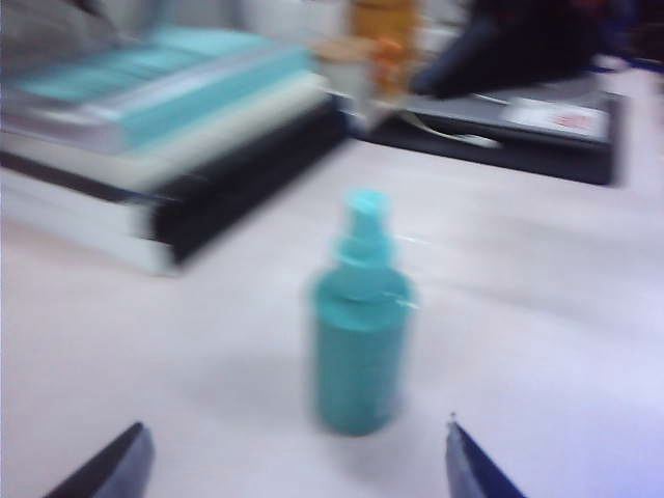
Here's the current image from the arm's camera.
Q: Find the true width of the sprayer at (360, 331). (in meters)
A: It measures about 0.038 meters.
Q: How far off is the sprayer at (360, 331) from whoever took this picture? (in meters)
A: It's about 0.178 meters away.
